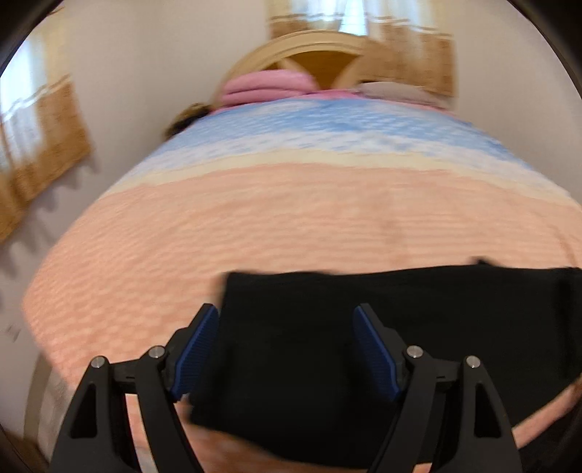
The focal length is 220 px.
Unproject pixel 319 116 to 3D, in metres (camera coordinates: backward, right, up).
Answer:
(-0.665, 0.122, 0.458)

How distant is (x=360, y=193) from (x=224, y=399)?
0.291m

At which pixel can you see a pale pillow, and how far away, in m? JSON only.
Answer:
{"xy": [395, 91], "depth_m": 1.062}

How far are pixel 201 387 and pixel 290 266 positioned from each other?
135 mm

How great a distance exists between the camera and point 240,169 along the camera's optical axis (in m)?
0.393

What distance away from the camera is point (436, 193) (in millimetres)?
272

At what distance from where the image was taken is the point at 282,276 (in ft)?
0.605

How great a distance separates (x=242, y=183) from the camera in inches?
13.81

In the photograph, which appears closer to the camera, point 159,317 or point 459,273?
point 459,273

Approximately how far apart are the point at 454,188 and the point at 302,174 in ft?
0.862

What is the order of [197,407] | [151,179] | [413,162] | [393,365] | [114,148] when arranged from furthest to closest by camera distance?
[114,148]
[151,179]
[413,162]
[197,407]
[393,365]

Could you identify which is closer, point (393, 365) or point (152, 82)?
point (393, 365)

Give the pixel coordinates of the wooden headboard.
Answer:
(320, 48)

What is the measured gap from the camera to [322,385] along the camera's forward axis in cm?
11.6

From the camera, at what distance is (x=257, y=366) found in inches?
5.18

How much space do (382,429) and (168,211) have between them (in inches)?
14.89

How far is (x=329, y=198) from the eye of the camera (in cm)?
29.5

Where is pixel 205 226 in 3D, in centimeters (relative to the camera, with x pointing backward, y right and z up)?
(-27.8, -10.3, 3.0)

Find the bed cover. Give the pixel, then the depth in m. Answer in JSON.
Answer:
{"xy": [254, 218], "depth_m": 0.277}

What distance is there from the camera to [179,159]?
51.6cm
